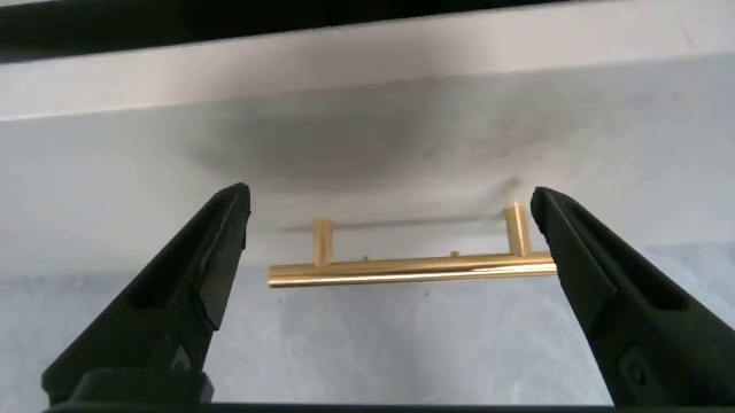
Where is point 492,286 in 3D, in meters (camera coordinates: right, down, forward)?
(0.203, 0.129, 0.596)

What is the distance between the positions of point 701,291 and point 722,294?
3.1 cm

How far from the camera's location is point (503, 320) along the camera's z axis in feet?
1.904

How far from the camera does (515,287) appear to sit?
0.589m

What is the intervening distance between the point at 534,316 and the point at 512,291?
0.047 meters

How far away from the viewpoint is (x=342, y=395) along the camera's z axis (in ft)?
1.927

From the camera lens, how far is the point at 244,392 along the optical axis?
24.34 inches

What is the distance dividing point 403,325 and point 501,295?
0.163 metres

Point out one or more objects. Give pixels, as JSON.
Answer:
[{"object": "handle", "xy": [414, 272]}]

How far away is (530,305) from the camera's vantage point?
58.0 cm

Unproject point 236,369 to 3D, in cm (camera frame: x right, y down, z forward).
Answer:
(-22.1, 28.0, 63.1)

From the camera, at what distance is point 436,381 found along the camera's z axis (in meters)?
0.569

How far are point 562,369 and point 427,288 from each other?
0.745ft

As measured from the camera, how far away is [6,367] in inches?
27.20

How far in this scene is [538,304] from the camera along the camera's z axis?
57.8 centimetres
